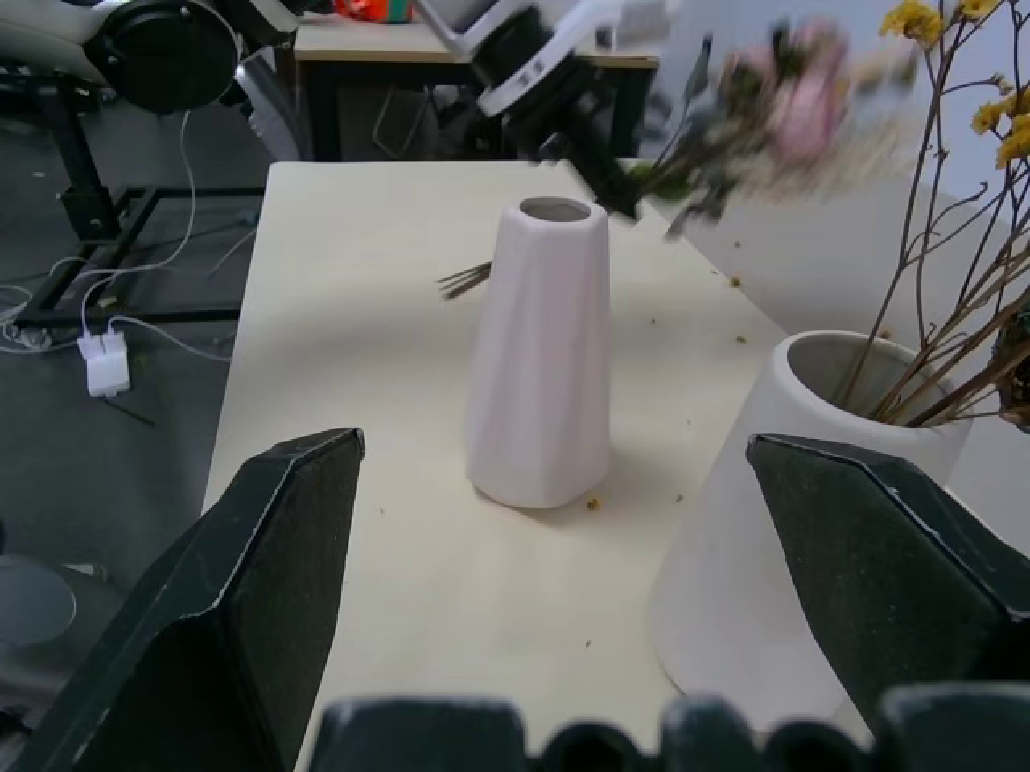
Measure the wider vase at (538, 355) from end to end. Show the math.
Physical size ≈ 14.1 cm
Edge pixels: (538, 198), (538, 507)
Size in pixels = 507 - 198 = 309 px
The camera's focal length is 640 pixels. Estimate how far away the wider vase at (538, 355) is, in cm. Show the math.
Depth = focal length × physical size / size in pixels = 640 × 14.1 / 309 = 29.2 cm
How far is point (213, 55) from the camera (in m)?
0.32
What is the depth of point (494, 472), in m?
0.30
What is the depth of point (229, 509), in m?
0.07
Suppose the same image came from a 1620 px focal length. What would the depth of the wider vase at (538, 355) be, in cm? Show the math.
Depth = focal length × physical size / size in pixels = 1620 × 14.1 / 309 = 73.9 cm
